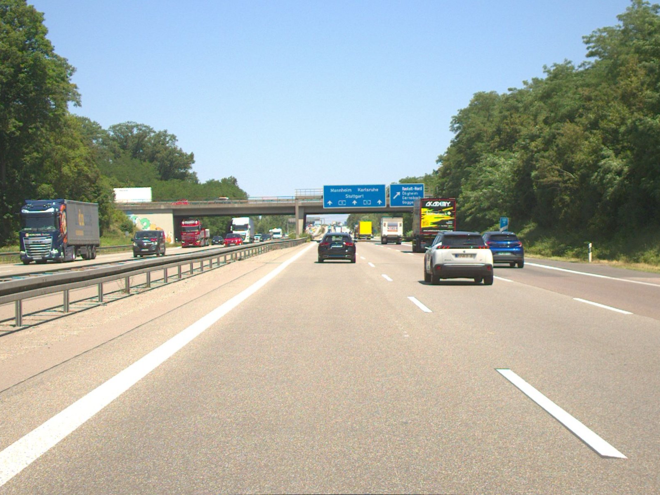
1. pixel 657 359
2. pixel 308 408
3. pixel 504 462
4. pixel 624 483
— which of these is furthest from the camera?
pixel 657 359

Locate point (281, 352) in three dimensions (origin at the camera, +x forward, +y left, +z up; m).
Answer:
(17.57, 0.60, -1.30)

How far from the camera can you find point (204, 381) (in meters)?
14.2

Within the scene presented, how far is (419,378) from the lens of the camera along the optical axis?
1453 cm

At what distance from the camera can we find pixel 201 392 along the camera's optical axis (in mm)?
13354

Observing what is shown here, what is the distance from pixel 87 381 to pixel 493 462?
231 inches

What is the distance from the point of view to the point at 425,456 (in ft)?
31.4

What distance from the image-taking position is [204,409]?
1232 centimetres

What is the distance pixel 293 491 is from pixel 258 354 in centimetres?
913

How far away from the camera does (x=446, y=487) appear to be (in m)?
8.56

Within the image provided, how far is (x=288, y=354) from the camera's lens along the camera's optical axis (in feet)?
56.9

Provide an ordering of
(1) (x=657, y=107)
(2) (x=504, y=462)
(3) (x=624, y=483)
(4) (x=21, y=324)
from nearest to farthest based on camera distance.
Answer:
(3) (x=624, y=483) → (2) (x=504, y=462) → (4) (x=21, y=324) → (1) (x=657, y=107)

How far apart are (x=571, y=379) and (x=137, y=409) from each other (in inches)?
192

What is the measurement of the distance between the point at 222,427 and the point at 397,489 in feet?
9.42

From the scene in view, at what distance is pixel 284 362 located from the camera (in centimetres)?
1606

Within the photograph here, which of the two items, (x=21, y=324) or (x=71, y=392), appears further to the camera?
(x=21, y=324)

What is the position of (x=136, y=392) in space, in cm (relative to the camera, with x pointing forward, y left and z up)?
(1322, 181, -135)

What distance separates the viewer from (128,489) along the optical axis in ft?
27.4

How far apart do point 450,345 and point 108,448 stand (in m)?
9.33

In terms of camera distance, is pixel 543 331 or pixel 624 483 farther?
pixel 543 331

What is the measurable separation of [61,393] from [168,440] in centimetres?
312

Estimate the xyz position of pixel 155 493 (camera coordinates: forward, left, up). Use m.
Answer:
(8.21, 1.01, -1.42)
